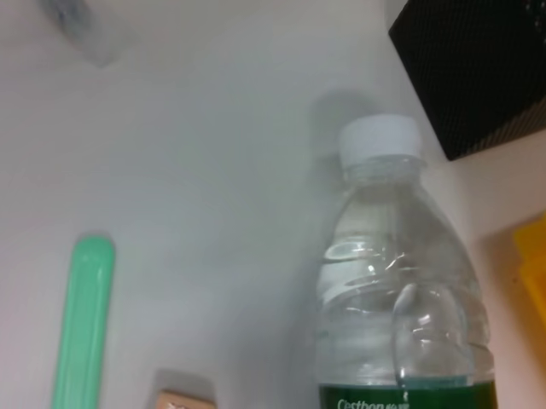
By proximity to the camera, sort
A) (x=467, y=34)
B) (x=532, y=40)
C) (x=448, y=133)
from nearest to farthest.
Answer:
(x=532, y=40) < (x=467, y=34) < (x=448, y=133)

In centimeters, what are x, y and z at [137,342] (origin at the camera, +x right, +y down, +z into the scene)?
(-5.4, 5.3, 20.0)

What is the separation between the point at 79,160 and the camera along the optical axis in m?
0.214

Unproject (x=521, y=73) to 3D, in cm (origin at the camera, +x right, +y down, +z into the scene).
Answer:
(8.3, -4.5, 17.9)

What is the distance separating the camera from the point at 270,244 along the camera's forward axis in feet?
0.712

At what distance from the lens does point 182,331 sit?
0.667ft

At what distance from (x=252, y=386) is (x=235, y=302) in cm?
3.3

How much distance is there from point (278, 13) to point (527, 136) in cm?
13.2

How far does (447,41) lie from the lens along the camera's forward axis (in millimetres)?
209

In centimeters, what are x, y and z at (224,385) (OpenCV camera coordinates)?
(-2.1, 7.0, 20.1)

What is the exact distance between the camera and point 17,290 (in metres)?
0.198

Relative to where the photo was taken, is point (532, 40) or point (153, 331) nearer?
point (532, 40)

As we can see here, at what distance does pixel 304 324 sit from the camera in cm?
21.1

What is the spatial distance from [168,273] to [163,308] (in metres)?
0.013

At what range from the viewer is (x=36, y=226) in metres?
0.205

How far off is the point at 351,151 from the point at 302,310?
6.8 centimetres

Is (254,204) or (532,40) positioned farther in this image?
(254,204)

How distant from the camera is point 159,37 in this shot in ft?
0.764

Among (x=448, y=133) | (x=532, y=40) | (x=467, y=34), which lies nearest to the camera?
(x=532, y=40)

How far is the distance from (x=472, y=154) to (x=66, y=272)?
183 millimetres

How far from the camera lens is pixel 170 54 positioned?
23.2 cm

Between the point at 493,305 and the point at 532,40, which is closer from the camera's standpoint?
the point at 532,40

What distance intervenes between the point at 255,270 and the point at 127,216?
0.186ft
